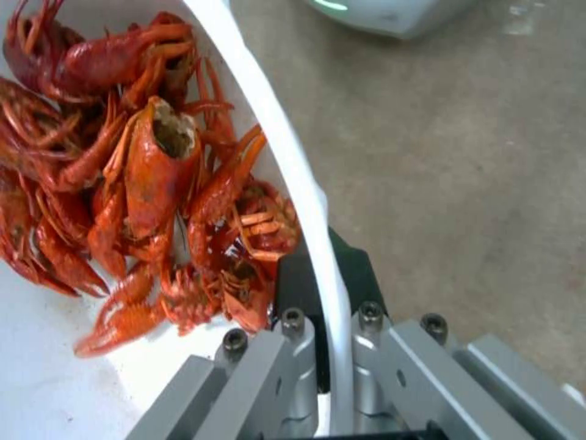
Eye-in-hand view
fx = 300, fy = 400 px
1. In this picture, how far from the camera is the surface at column 478, row 279? Reply in plain English.
Estimated at 686 mm.
2. Estimate the real-world distance between the surface at column 480, row 258 and the surface at column 390, row 161. Reply in plain English.
260 mm
3. Say how far the surface at column 302, row 48 is from the surface at column 478, row 279. Reply in plain English.
Somewhere around 595 mm.
